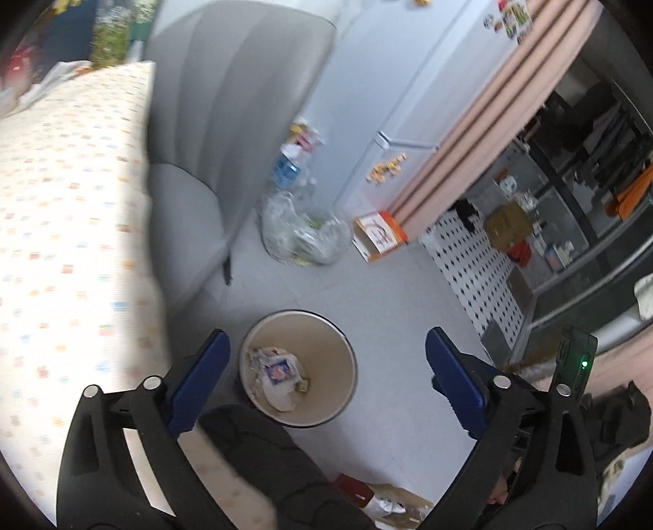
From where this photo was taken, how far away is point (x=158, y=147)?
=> 49.6 cm
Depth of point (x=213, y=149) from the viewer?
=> 49.3 cm
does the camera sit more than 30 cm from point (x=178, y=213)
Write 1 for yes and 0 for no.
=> 1
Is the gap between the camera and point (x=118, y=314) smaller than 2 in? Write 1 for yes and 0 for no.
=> 0
